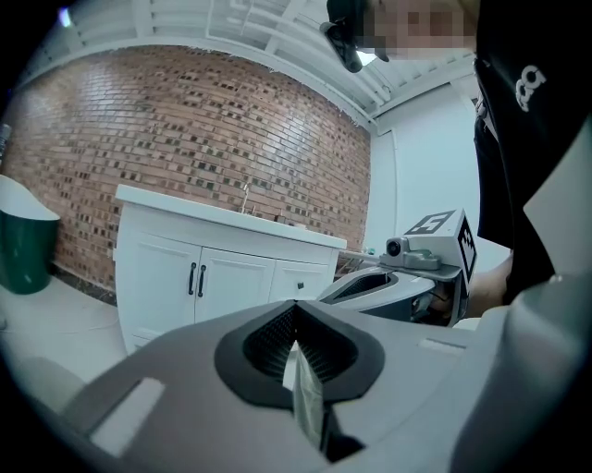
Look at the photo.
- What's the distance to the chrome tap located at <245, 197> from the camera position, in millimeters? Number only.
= 894
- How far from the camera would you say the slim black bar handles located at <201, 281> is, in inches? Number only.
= 17.0
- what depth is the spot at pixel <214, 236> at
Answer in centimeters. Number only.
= 46.2
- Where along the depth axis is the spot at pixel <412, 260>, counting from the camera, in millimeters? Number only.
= 121
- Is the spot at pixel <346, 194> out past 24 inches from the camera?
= yes
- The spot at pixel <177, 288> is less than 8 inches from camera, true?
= no
